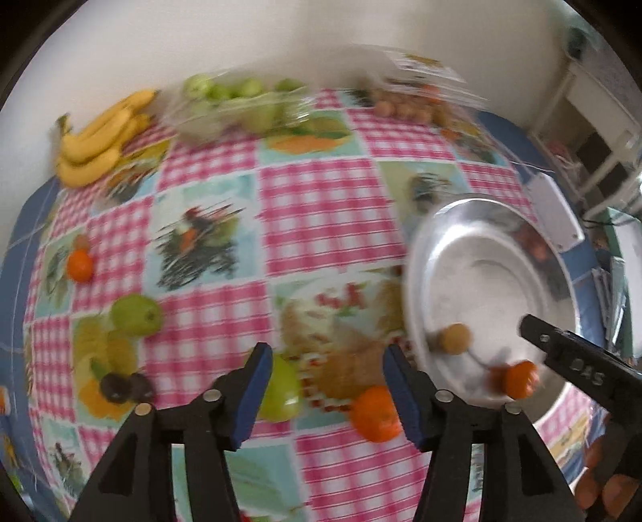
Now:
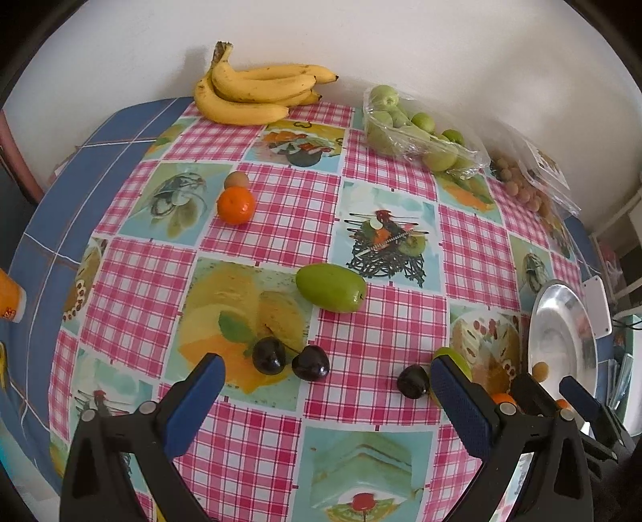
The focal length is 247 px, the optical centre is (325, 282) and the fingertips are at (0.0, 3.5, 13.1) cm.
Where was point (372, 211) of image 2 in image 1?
[181, 215]
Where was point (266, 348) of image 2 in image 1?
[104, 383]
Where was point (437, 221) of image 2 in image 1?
[256, 189]
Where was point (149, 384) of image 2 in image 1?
[74, 428]
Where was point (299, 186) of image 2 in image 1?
[124, 222]
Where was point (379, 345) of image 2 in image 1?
[192, 358]
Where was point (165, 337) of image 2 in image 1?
[71, 390]
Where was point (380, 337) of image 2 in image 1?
[192, 349]
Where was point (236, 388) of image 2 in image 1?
[111, 419]
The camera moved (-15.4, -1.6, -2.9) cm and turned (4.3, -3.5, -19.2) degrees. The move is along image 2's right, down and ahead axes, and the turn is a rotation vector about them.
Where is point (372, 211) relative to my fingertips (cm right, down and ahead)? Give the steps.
Match in image 1: (181, 215)
Lens distortion: too large to triangulate
Depth by eye ~ 25.3 cm
Right of the camera ~ 5.1 cm
Down from the camera ~ -7.6 cm
From the fingertips = (right, down, depth) - fingertips = (5.1, -7.6, 25.3) - (0.0, 3.5, 13.1) = (5.1, -11.1, 12.2) cm
If I closed now, would that point be between the fingertips? no
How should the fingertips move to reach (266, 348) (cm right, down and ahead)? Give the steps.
Match in image 1: (104, 383)
Lens distortion: too large to triangulate
Depth by eye ~ 16.5 cm
Right of the camera ~ -4.1 cm
Down from the camera ~ 4.6 cm
From the fingertips = (right, down, depth) - fingertips = (-4.1, 4.6, 16.5) - (0.0, 3.5, 13.1) = (-4.1, 1.1, 3.4) cm
If I closed now, would that point be between the fingertips? no
